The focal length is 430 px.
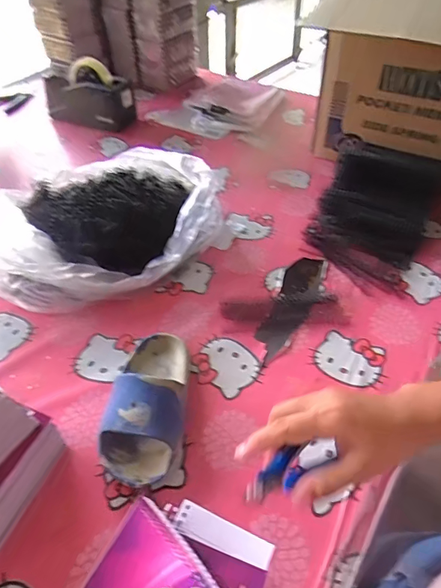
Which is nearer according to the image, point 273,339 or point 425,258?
point 273,339

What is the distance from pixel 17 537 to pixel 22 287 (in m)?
0.288

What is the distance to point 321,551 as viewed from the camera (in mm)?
379

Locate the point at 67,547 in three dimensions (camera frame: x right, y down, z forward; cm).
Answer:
(-13.9, 23.0, 39.0)

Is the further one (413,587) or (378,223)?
(378,223)

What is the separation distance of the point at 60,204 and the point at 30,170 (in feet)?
1.039

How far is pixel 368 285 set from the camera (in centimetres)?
60.3

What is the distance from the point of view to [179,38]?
1.093 m

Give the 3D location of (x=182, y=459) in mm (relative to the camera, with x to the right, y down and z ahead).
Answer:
(-39, 170, 442)

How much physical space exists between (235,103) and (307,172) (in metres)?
0.345

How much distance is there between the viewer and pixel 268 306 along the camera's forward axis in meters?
0.580

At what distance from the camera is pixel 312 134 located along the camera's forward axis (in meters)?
0.931

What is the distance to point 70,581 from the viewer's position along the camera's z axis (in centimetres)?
37.1

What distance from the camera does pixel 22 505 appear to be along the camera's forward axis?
1.307ft

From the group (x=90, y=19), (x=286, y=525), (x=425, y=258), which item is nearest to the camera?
(x=286, y=525)

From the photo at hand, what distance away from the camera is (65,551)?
38.8 cm

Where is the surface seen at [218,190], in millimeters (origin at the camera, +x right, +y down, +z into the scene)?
(-3, -191, 795)

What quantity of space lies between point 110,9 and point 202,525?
1.147 metres

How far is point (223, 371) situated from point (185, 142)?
583 millimetres

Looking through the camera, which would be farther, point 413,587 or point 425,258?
point 425,258

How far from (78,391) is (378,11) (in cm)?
53.8

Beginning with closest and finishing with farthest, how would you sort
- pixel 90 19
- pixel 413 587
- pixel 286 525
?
pixel 413 587 < pixel 286 525 < pixel 90 19

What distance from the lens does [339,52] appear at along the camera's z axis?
0.696 meters
